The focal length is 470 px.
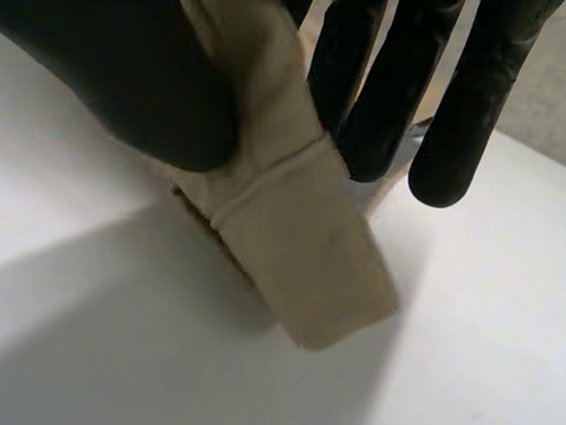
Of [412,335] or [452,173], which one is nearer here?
[452,173]

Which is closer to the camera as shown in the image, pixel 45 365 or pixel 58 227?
pixel 45 365

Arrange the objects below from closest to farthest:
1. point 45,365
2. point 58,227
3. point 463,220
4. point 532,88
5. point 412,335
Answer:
point 45,365
point 58,227
point 412,335
point 463,220
point 532,88

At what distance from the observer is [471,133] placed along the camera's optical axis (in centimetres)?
10.9

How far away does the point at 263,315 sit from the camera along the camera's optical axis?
131mm

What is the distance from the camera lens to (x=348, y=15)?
0.422ft

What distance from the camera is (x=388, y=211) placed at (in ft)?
0.728

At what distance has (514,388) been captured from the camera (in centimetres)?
14.7

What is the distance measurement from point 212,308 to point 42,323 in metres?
0.040

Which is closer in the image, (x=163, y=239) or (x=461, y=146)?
(x=461, y=146)

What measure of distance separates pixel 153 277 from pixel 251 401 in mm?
42

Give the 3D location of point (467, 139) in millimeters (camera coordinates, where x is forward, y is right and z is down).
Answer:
(109, 44, -18)

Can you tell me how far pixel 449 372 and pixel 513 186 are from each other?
0.851ft

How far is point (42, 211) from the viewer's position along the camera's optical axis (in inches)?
5.08

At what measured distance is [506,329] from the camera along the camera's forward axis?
6.87 inches

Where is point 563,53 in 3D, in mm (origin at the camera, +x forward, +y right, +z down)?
(523, 326, -184)

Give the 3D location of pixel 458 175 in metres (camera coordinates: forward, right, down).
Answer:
(0.112, 0.043, -0.009)

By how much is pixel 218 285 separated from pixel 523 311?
0.134m

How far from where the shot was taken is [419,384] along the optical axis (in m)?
0.131

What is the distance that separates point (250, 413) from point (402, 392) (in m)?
0.046

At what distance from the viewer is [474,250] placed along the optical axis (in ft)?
0.735

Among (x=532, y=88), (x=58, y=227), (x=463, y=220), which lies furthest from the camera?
(x=532, y=88)

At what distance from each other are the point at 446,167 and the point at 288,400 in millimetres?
67
